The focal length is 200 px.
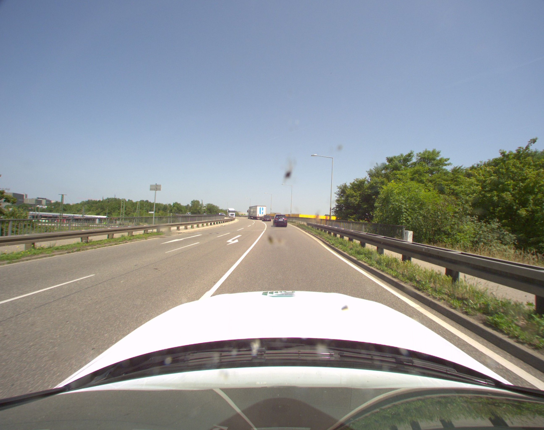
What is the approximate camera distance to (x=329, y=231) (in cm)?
1177

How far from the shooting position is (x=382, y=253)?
6478mm

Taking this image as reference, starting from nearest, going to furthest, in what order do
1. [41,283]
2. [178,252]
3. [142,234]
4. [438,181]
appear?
[41,283] → [178,252] → [142,234] → [438,181]

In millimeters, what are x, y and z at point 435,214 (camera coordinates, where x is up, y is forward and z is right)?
(-31, 8995, 7062)

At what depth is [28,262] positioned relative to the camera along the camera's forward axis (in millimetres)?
6586

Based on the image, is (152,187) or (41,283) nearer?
(41,283)

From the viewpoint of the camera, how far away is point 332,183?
965 inches

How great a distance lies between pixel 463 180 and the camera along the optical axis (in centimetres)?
1667

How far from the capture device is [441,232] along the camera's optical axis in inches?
342

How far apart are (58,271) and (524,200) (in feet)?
57.2

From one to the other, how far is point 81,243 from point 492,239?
18.0m

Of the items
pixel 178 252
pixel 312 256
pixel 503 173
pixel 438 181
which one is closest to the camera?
pixel 312 256

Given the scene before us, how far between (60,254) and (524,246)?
18775mm

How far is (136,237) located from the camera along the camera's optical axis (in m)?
12.0

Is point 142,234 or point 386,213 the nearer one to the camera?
point 386,213

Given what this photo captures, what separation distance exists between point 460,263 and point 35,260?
38.4ft

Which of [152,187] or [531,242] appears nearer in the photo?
[531,242]

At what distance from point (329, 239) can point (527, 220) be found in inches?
336

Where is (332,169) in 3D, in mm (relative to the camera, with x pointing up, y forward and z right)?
(5209, 24480, 6765)

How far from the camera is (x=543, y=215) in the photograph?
823cm

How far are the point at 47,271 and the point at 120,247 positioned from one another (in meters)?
4.04

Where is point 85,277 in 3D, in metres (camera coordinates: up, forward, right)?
(-1.54, 5.02, -4.69)

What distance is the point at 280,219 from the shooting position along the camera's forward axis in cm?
2423
